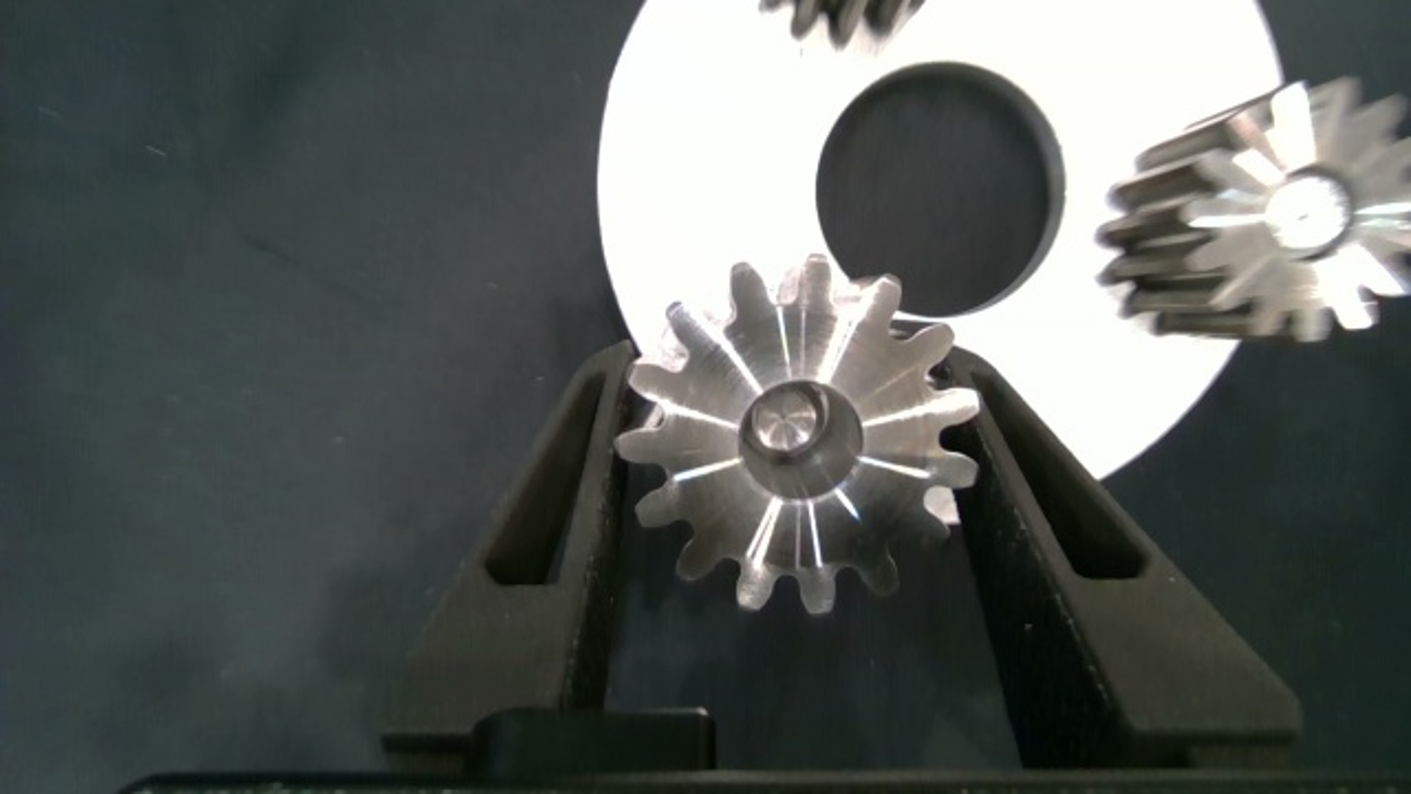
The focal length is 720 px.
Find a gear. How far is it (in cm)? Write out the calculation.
Pixel: (801, 415)
Edge pixels: (688, 577), (898, 288)
Apparent size = √((898 - 688)² + (577 - 288)²) = 357 px
Physical size ≈ 4.8 cm
Distance = focal length × physical size / apparent size = 720 × 4.8 / 357 = 9.7 cm
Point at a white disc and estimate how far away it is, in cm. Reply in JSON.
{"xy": [733, 95], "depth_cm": 14.1}
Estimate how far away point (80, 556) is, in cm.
16.8
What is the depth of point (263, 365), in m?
0.16
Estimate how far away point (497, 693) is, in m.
0.07
